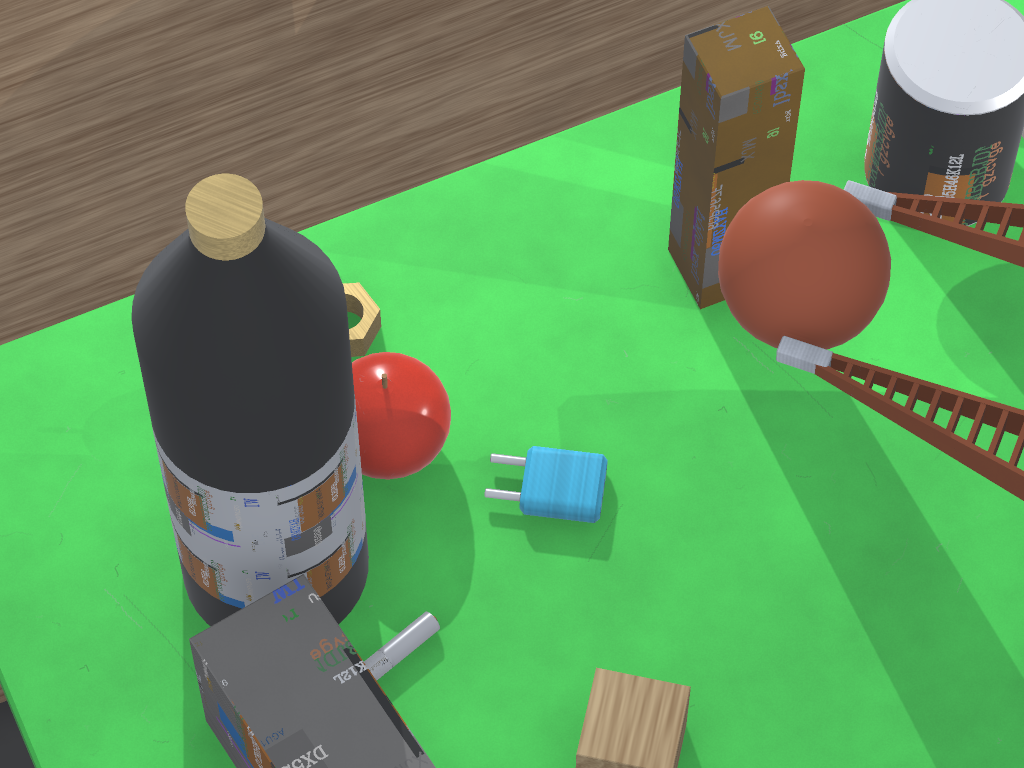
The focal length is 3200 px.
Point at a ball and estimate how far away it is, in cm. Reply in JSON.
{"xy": [804, 265], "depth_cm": 120.4}
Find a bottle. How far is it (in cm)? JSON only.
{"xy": [252, 406], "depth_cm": 129.0}
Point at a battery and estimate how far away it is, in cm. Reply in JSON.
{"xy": [402, 645], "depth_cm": 147.8}
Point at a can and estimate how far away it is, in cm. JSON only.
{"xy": [948, 101], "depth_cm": 150.8}
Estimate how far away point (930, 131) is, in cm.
152.7
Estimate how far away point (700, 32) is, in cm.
143.8
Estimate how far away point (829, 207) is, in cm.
121.3
